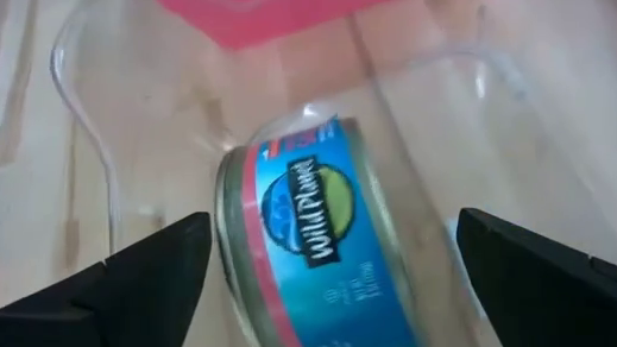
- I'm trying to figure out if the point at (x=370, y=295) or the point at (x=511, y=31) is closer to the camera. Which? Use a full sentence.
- In the comparison between the point at (x=370, y=295) and the point at (x=511, y=31), the closer to the camera is the point at (x=370, y=295).
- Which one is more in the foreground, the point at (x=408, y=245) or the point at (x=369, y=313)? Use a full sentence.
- The point at (x=408, y=245) and the point at (x=369, y=313) differ in depth, and the closer of them is the point at (x=369, y=313).
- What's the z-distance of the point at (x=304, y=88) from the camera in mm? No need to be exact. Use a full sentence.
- Seen from the camera, the point at (x=304, y=88) lies at a depth of 217 mm.
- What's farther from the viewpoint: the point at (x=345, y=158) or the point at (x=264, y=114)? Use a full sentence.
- Of the point at (x=345, y=158) and the point at (x=264, y=114), the more distant from the viewpoint is the point at (x=264, y=114).
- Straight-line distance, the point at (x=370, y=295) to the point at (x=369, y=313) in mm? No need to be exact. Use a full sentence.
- Going straight from the point at (x=370, y=295) to the point at (x=369, y=313) covers 5 mm.
